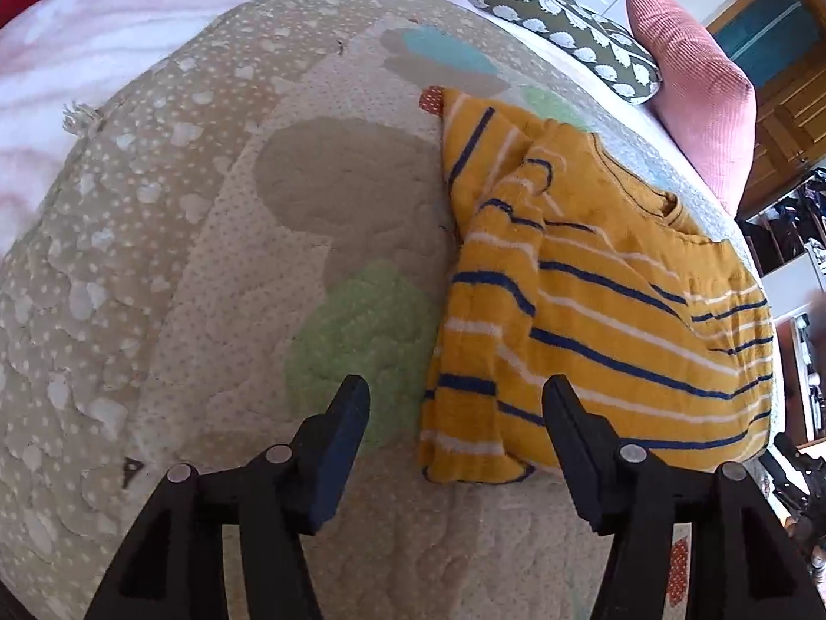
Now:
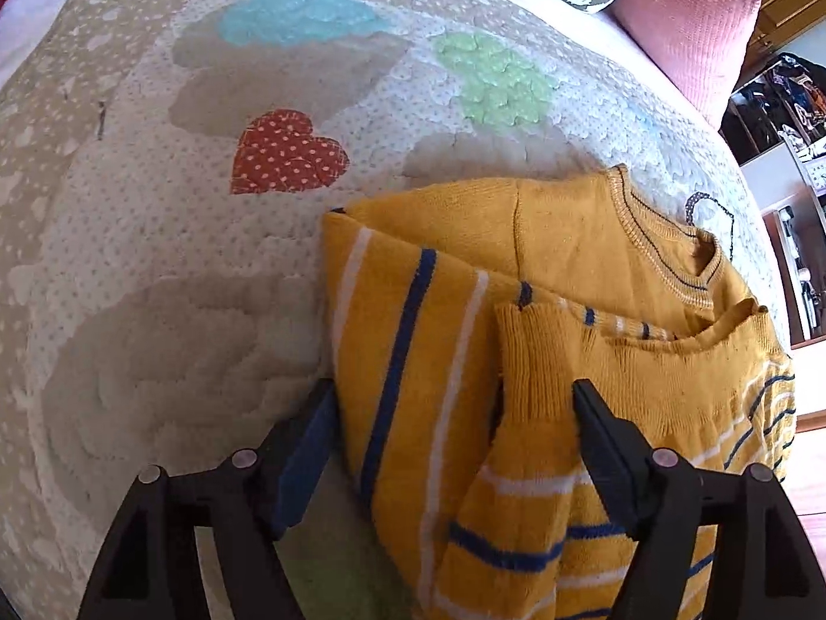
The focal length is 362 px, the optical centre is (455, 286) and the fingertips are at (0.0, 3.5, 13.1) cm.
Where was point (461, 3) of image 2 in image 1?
[540, 71]
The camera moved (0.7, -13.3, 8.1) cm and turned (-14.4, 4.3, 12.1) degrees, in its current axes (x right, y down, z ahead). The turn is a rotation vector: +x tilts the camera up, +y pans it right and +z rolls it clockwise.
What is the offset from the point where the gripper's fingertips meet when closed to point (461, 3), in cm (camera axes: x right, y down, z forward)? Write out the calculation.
In image 1: (540, 71)
Lens distortion: large, but it has little effect on this depth
Without the rotation = (540, 71) rotated by (14.4, -4.3, -12.1) degrees = (460, -87)
Shift in y = -87 - 3 = -90 px
Pixels from centre = -87 - 286 = -373 px
Depth = (focal length * move down - pixels from centre * move ahead) / shift = (362 * (-13.3) - (-373) * 8.1) / (-90) = (-4814.6 - (-3021.3)) / (-90) = -1793.3 / (-90) = 19.9 cm
Right of the camera ~ 0.4 cm
Down from the camera ~ -20.0 cm
Offset = (right, down, depth) - fingertips = (0.4, -20.0, 19.9) - (0.0, 3.5, 13.1) = (0.4, -23.5, 6.8) cm
Between the fingers? no
